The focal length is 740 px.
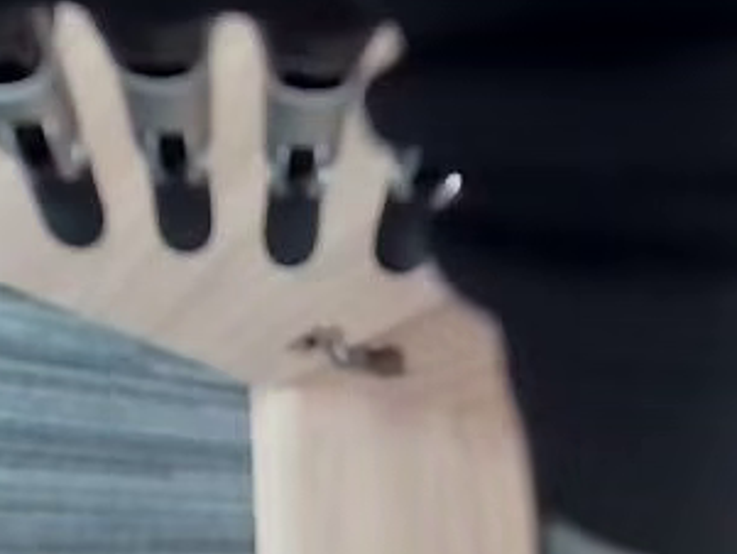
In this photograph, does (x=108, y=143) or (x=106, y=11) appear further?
(x=108, y=143)

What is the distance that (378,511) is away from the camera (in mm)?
683

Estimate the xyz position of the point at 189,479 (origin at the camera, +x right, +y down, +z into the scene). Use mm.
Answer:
(-162, 181, 640)

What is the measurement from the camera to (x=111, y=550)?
56.9 cm

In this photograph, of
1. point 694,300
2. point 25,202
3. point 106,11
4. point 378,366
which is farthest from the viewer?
point 378,366

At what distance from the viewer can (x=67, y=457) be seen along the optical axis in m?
0.580

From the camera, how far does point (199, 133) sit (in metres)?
0.143

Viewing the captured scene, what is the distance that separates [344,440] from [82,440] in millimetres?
241

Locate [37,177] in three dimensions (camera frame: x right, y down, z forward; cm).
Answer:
(-6.3, -1.9, 14.0)

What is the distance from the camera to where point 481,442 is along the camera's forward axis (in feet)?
2.615

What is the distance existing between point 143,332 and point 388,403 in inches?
10.23

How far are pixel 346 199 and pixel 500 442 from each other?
475 millimetres

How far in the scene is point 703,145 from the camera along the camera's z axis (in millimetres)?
44

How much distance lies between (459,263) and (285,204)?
0.295ft

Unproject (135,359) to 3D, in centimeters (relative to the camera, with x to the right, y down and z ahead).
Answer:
(-21.2, 7.2, 65.5)

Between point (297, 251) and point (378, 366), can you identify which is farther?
point (378, 366)

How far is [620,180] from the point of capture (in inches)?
1.84

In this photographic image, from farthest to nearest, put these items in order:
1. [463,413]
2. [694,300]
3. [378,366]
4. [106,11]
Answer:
[463,413] > [378,366] > [106,11] > [694,300]

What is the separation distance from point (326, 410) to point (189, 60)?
59.7 centimetres

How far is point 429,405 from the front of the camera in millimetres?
742

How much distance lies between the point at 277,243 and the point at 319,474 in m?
0.537

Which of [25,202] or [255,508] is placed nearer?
[25,202]

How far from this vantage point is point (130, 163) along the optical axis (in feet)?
1.356
